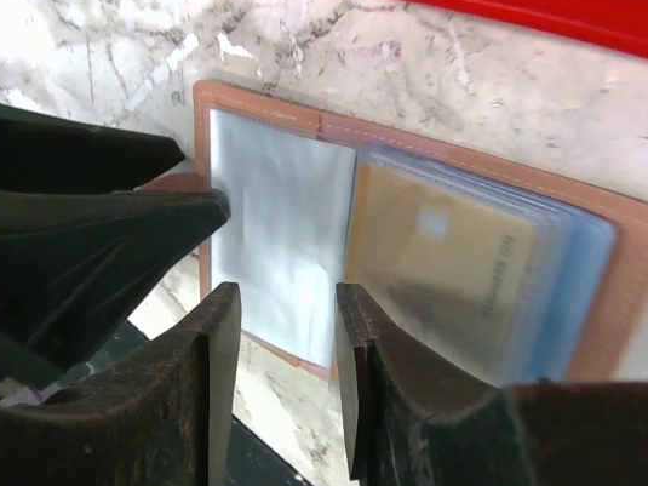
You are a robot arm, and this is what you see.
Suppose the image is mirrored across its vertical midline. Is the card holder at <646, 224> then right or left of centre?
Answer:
left
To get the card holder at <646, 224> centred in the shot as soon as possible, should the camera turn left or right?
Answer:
right
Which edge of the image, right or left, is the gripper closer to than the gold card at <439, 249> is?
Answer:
left
